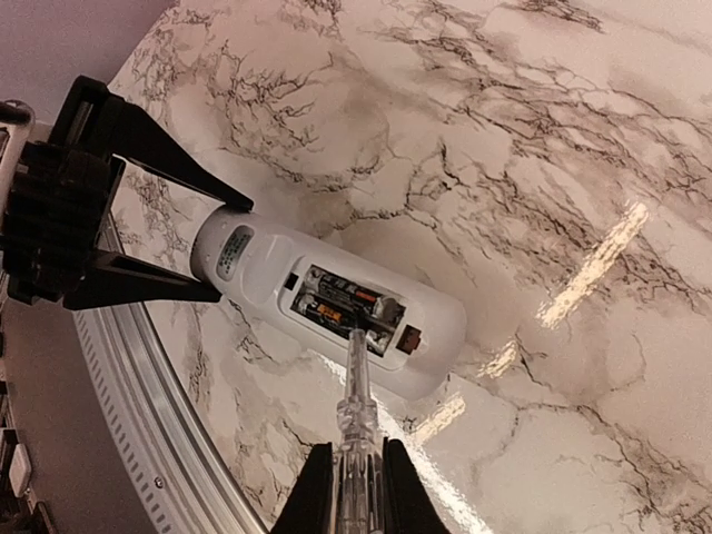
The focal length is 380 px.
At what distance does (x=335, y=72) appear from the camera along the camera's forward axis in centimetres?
25.7

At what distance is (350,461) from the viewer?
8.5cm

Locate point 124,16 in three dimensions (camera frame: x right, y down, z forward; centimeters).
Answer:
(-35.9, -39.9, 45.5)

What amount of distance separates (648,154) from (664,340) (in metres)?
0.096

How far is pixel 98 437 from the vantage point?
318 mm

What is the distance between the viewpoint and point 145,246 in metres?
0.324

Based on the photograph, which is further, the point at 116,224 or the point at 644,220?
the point at 116,224

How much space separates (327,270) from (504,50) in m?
0.178

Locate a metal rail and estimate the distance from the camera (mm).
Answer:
(145,446), 279 mm

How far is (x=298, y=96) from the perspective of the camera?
0.269m

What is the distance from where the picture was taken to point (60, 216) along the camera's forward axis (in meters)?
0.069

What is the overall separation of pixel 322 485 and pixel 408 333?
77mm

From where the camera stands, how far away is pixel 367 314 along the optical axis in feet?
0.482

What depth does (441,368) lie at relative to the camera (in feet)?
0.454

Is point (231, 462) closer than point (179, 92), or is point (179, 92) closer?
point (231, 462)

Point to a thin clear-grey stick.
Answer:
(356, 389)

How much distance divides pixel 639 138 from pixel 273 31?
1.003 ft

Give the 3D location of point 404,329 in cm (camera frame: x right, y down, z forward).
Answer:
(2.1, 2.4, 14.1)
